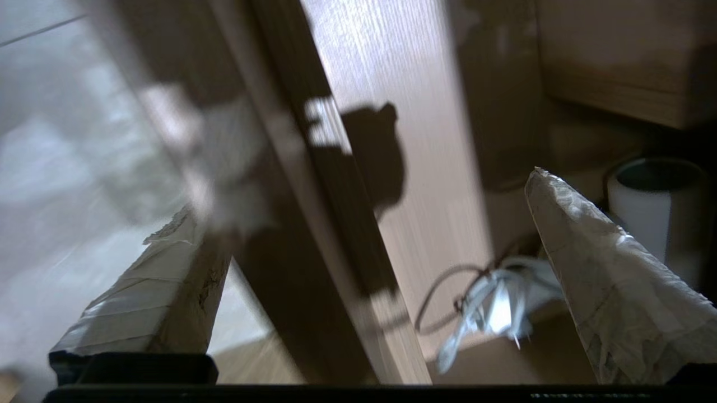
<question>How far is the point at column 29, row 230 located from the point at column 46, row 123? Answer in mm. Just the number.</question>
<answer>177</answer>
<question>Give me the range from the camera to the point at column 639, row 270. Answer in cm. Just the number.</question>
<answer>7.7</answer>
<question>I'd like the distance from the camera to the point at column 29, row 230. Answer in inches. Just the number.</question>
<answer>21.7</answer>
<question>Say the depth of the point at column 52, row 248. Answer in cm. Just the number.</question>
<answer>56.8</answer>
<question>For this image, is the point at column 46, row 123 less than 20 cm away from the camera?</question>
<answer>No.</answer>
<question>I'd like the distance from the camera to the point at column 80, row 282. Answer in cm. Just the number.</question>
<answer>59.9</answer>
